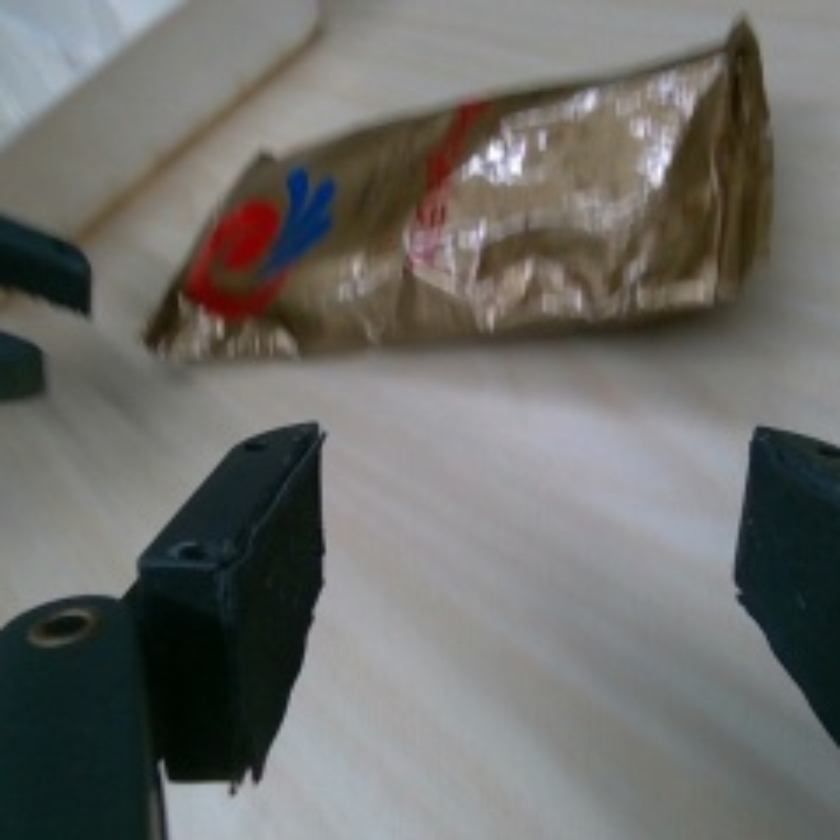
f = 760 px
> Work out how long the packet is. (in cm) Round it. Just the number.
19
